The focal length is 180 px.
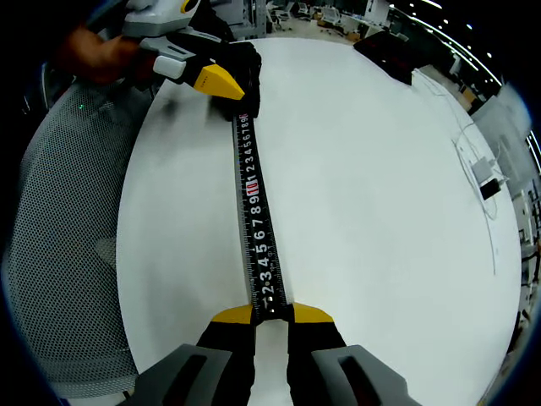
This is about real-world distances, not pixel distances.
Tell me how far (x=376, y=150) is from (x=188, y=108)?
0.253 metres

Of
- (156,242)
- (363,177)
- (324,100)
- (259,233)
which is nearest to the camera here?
(259,233)

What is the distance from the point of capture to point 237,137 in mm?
161

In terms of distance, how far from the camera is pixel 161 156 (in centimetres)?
17.2

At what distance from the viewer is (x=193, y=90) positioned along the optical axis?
219 millimetres

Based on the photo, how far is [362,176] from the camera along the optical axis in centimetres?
16.4

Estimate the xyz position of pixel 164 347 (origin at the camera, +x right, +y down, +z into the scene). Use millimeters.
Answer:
(-99, 121, 108)

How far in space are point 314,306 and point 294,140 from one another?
15.9cm

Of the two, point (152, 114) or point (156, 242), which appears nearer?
point (156, 242)

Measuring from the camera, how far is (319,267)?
0.136 m

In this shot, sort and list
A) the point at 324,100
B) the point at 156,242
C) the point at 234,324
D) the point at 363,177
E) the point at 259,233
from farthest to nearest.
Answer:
the point at 324,100 → the point at 363,177 → the point at 156,242 → the point at 259,233 → the point at 234,324

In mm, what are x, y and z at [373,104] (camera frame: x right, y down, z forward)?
(159, -174, 208)

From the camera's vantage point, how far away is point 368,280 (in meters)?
0.132

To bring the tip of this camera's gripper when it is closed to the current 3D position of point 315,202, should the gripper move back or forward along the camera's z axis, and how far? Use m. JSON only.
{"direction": "forward", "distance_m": 0.028}

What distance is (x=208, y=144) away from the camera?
17.6 centimetres

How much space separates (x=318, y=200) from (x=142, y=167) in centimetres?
20.2

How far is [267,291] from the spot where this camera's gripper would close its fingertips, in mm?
23

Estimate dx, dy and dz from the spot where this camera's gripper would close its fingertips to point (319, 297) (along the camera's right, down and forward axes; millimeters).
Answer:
(33, 3, 3)

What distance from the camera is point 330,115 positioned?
0.629 feet

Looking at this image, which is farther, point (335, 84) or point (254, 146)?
point (335, 84)

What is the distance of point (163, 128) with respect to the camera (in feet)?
0.622

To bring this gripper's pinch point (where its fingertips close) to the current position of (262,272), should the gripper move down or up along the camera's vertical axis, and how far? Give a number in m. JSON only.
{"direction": "up", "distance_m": 0.025}

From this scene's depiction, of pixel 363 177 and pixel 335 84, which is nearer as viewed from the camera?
pixel 363 177

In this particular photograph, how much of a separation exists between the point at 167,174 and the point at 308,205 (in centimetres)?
14.7

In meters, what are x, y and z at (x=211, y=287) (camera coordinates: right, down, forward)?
(-0.048, 0.058, 0.130)

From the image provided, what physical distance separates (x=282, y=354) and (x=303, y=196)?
0.449 feet

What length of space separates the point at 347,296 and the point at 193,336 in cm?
13.3
